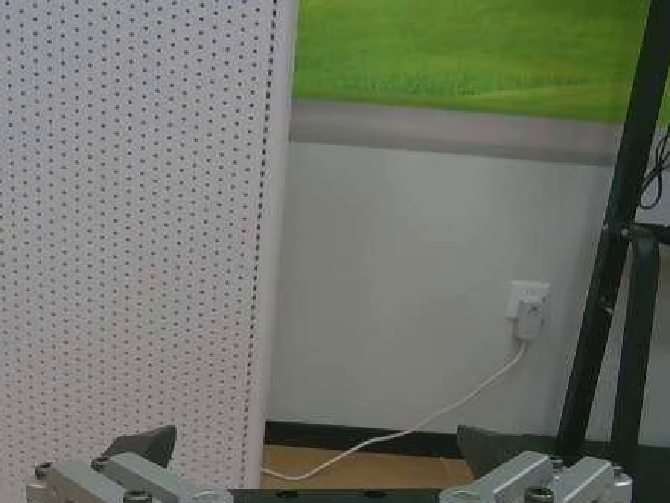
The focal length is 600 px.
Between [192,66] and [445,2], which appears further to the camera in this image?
[445,2]

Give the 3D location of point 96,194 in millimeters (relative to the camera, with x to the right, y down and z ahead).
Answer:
(-314, -75, 775)

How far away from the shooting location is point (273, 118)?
784 millimetres

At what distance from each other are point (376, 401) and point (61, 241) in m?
0.841

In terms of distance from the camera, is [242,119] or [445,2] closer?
[242,119]

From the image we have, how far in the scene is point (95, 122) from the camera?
2.491 feet

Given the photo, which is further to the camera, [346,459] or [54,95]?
[346,459]

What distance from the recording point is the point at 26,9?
0.730 metres

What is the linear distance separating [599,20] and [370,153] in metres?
0.513

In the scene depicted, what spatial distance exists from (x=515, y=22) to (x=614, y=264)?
51.6 centimetres

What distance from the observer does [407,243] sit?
1.320 meters

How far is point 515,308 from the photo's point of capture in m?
1.351

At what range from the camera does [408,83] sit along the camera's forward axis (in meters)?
1.258

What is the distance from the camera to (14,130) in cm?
75.3

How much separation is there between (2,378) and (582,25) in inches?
48.57

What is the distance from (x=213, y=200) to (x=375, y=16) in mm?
639

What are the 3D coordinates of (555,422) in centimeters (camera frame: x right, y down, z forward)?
(51.5, 40.4, 142.0)

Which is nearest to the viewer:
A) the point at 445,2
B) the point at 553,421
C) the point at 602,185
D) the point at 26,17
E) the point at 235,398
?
the point at 26,17

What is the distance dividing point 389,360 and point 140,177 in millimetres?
781

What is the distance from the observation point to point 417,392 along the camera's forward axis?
138.5 centimetres

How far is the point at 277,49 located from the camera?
0.770m

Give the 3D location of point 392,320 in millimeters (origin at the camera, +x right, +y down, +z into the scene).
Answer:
(126, 157, 1350)

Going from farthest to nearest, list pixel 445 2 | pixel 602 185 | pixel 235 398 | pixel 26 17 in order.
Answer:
1. pixel 602 185
2. pixel 445 2
3. pixel 235 398
4. pixel 26 17
